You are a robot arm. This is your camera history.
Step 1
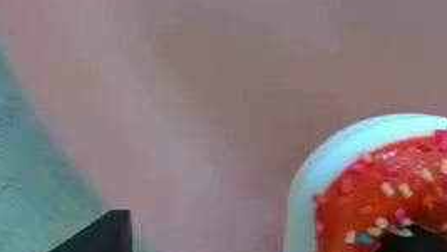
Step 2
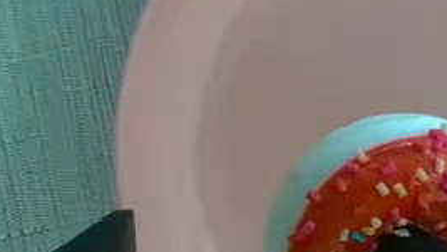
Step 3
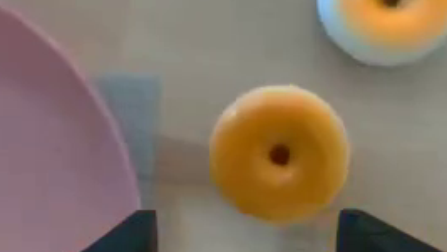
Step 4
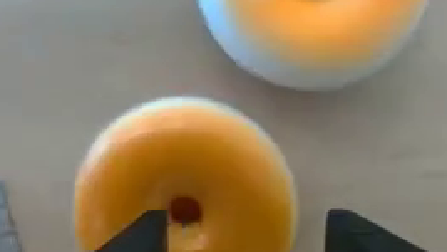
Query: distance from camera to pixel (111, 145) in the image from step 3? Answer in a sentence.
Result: Relative to the camera, pixel (111, 145) in the image from step 3 sits at a depth of 19.0 cm.
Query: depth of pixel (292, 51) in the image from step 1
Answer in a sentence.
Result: Measured from the camera, pixel (292, 51) in the image from step 1 is 12.1 cm away.
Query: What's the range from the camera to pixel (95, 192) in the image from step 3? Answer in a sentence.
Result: The estimated depth of pixel (95, 192) in the image from step 3 from the camera is 20.6 cm.
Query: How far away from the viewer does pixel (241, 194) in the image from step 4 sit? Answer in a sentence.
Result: The distance from the camera to pixel (241, 194) in the image from step 4 comes out to 11.2 cm.
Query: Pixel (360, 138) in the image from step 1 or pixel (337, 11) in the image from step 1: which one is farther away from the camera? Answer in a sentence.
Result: Out of pixel (360, 138) in the image from step 1 and pixel (337, 11) in the image from step 1, the one further from the camera is pixel (337, 11) in the image from step 1.
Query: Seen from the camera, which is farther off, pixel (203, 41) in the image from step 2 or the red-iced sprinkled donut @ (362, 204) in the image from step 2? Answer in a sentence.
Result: From the camera's viewpoint, the farther of pixel (203, 41) in the image from step 2 and the red-iced sprinkled donut @ (362, 204) in the image from step 2 is pixel (203, 41) in the image from step 2.
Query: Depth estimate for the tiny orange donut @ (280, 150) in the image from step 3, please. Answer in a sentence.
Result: The distance from the camera to the tiny orange donut @ (280, 150) in the image from step 3 comes out to 19.6 cm.
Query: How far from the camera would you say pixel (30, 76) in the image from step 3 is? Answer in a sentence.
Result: In camera coordinates, pixel (30, 76) in the image from step 3 has a depth of 20.6 cm.
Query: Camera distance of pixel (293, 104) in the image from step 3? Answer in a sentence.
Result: From where the picture was taken, pixel (293, 104) in the image from step 3 is about 19.4 cm away.
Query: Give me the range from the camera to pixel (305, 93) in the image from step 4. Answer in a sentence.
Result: Seen from the camera, pixel (305, 93) in the image from step 4 lies at a depth of 13.1 cm.
